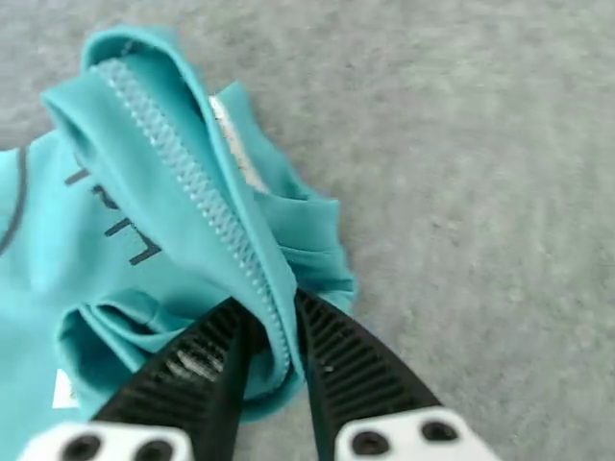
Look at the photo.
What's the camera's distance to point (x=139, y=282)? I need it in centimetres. roughly 15.8 centimetres
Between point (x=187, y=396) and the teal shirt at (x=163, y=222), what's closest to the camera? point (x=187, y=396)
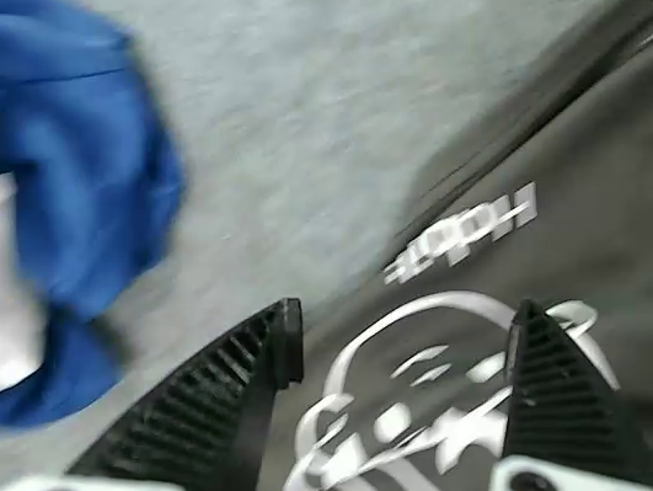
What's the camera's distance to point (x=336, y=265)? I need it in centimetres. roughly 26.7 centimetres
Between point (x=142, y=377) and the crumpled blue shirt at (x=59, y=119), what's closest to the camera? the crumpled blue shirt at (x=59, y=119)
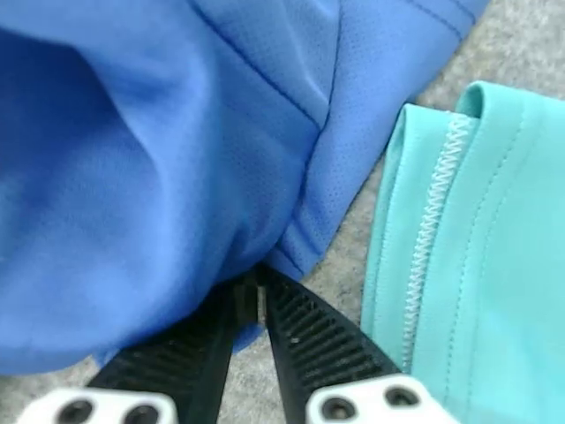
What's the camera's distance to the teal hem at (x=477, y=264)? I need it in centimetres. roughly 12.0 centimetres
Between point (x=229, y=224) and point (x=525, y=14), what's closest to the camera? point (x=229, y=224)
